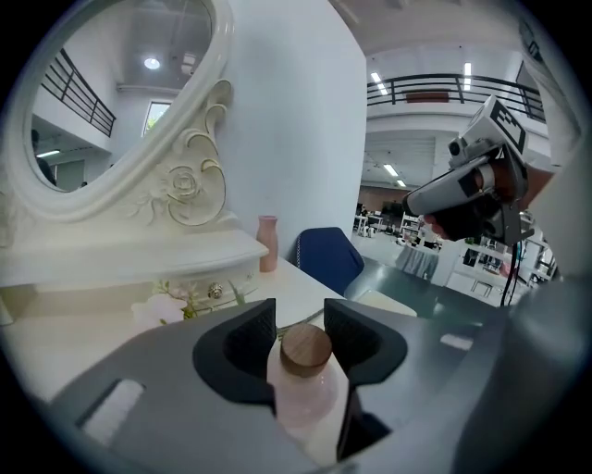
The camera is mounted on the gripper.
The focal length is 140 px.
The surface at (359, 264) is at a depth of 67 centimeters.
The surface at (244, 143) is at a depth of 30 centimeters.
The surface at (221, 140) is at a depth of 26 centimeters.
